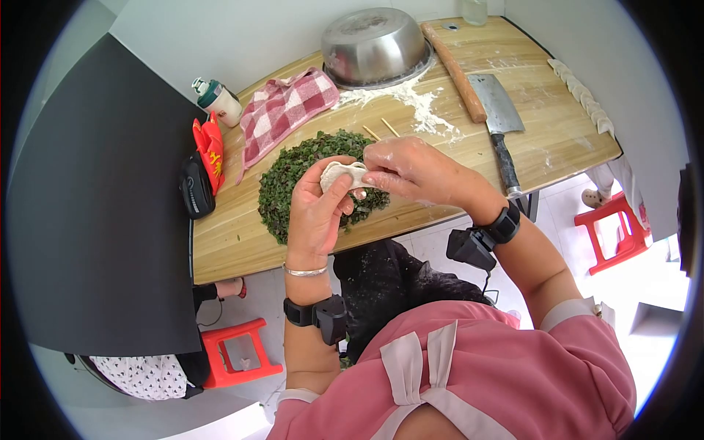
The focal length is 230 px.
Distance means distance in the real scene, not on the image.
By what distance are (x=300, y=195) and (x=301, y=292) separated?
4.98 inches

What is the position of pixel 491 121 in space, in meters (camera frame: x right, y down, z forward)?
(0.256, -0.179, 0.326)

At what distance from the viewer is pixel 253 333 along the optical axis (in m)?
1.004

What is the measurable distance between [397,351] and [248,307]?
4.181ft

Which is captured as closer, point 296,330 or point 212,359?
point 296,330

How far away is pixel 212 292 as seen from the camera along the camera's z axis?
0.989m

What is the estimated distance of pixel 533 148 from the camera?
0.959ft

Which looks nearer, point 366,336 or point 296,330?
point 296,330

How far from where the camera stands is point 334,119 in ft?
1.459

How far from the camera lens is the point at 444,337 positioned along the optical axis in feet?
0.740

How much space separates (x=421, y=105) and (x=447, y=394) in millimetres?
458

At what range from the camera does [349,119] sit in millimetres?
431

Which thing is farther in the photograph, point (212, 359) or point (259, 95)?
point (212, 359)

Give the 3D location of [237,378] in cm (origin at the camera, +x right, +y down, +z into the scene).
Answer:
(-53.9, 75.3, 77.5)

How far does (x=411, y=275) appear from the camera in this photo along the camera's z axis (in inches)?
19.54

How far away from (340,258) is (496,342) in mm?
392

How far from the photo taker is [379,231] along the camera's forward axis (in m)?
0.352

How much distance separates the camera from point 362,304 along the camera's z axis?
45.7 cm

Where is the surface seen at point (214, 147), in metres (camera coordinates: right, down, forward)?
(-0.306, -0.164, 0.424)

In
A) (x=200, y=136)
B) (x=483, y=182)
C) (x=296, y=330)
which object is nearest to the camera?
(x=483, y=182)

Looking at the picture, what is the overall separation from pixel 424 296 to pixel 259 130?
53.5cm

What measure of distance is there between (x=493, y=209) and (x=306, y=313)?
0.267 metres

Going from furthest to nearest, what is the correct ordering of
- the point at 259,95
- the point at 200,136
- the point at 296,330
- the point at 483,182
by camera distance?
the point at 259,95, the point at 200,136, the point at 296,330, the point at 483,182
